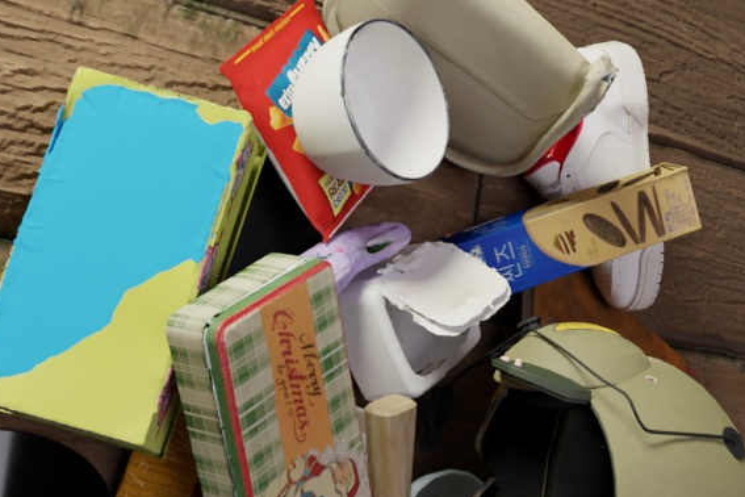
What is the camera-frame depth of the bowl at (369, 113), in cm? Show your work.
Edge pixels: (370, 19), (370, 186)
Physical size across the line of sight ≈ 11.6 cm
Size in the image = 186 − 19 = 167 px
Focal length ≈ 1210 px
Distance = focal length × physical size ÷ size in the image = 1210 × 11.6 ÷ 167 = 84.0 cm
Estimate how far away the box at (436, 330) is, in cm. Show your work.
Edge pixels: (358, 391), (485, 263)
Physical size across the line of sight ≈ 13.6 cm
Size in the image = √((485 − 358)² + (391 − 263)²) = 180 px
Distance = focal length × physical size ÷ size in the image = 1210 × 13.6 ÷ 180 = 91.4 cm
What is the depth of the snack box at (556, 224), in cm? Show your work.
Edge pixels: (459, 248), (688, 173)
Physical size across the line of sight ≈ 19.8 cm
Size in the image = √((688 − 459)² + (248 − 173)²) = 241 px
Distance = focal length × physical size ÷ size in the image = 1210 × 19.8 ÷ 241 = 99.4 cm
